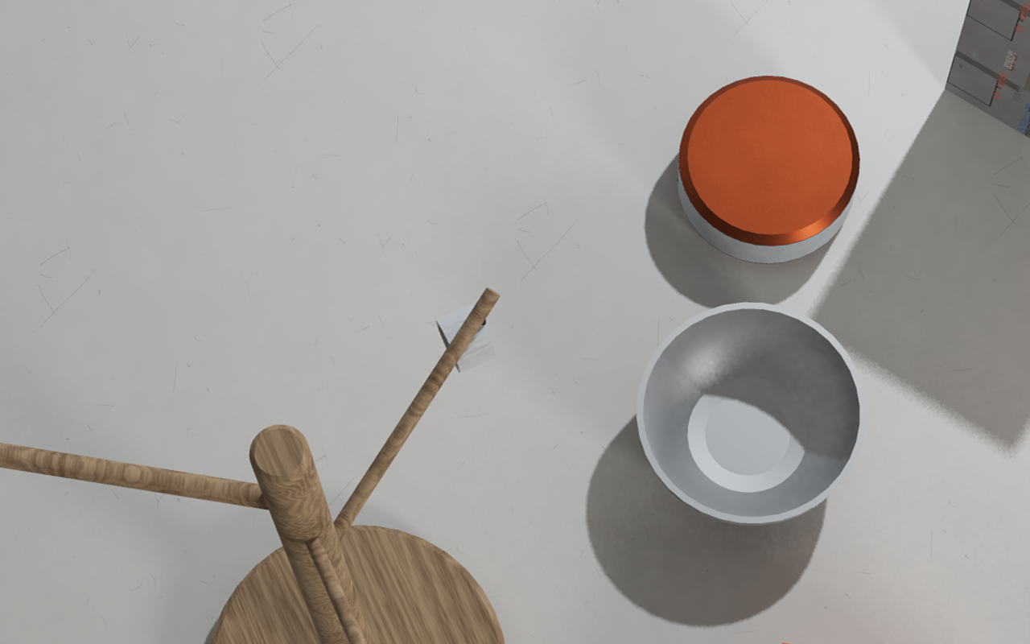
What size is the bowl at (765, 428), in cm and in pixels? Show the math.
Actual size ≈ 10.3 cm
Edges: (670, 333), (830, 493)
Apparent size = √((830 - 670)² + (493 - 333)²) = 226 px
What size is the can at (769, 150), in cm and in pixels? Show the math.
Actual size ≈ 8.8 cm
Edges: (761, 262), (775, 76)
Apparent size = √((775 - 761)² + (262 - 76)²) = 187 px
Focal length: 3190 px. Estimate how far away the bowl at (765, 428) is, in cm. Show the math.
Depth = focal length · actual size / apparent size = 3190 · 10.3 / 226 = 145.4 cm
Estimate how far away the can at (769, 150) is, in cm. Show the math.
Depth = focal length · actual size / apparent size = 3190 · 8.8 / 187 = 150.1 cm
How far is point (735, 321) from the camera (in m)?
1.472
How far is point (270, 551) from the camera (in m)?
1.476
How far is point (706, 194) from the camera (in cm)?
148.7
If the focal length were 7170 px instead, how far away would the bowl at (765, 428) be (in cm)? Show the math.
Depth = focal length · actual size / apparent size = 7170 · 10.3 / 226 = 326.8 cm
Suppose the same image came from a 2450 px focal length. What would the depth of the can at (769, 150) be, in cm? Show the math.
Depth = focal length · actual size / apparent size = 2450 · 8.8 / 187 = 115.3 cm
